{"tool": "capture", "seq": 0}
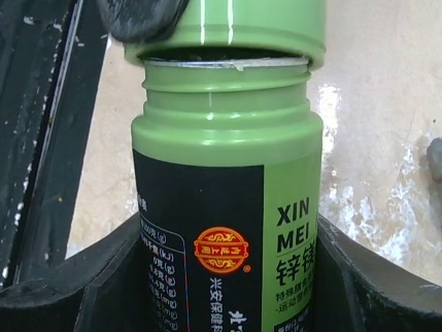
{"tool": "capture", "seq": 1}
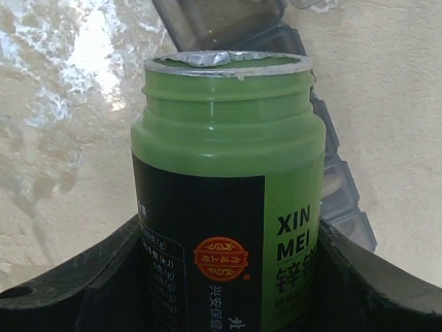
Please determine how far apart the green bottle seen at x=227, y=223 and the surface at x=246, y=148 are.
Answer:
Roughly 18 mm in a straight line.
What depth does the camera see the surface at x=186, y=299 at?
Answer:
99 mm or so.
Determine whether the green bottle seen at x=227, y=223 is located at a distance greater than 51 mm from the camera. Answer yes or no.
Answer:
Yes.
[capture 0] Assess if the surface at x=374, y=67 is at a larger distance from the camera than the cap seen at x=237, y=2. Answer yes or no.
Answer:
Yes.
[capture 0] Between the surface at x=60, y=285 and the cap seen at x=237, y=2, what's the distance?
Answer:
~64 mm
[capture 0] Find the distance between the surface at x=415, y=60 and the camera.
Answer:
322 mm or so.
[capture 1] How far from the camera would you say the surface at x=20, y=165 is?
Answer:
I'd say 184 mm.
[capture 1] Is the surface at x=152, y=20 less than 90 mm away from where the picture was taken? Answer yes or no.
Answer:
No.
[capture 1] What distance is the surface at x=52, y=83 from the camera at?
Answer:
Its depth is about 166 mm.
